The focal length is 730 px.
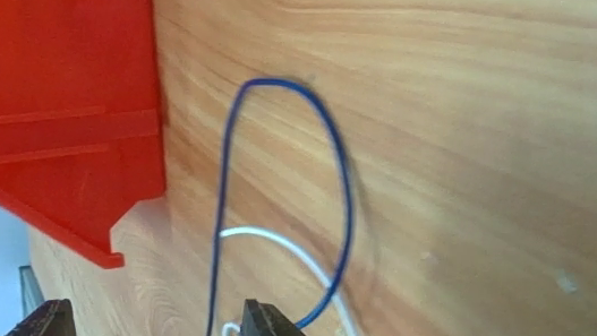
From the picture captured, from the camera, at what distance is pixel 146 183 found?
0.293 metres

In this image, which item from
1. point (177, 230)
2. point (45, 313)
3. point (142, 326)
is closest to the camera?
point (45, 313)

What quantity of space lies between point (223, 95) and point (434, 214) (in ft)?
0.342

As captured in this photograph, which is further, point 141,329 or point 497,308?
point 141,329

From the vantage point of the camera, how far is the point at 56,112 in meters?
0.268

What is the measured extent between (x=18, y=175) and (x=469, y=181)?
17.9 cm

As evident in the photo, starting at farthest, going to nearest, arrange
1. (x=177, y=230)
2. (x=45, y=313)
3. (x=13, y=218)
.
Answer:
(x=13, y=218)
(x=177, y=230)
(x=45, y=313)

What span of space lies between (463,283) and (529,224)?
2.1 cm

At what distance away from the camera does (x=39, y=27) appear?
0.866ft

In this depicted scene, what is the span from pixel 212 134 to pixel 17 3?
0.290ft

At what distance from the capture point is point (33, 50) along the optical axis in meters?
0.263

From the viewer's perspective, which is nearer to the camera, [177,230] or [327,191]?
[327,191]

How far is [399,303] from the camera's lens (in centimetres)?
16.5

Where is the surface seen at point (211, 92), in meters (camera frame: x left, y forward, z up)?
(0.030, 0.246, 0.025)

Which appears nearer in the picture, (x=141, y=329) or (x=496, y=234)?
(x=496, y=234)

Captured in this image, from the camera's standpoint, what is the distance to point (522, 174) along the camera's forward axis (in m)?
0.131

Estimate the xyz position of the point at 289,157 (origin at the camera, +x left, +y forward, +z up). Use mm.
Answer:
(3, 202, 3)

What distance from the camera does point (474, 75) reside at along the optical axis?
0.139m

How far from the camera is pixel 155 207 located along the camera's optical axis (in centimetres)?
31.4

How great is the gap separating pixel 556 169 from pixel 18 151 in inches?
7.74

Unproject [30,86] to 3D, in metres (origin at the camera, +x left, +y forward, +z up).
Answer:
(0.100, 0.263, 0.031)

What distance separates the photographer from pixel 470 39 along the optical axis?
139 mm
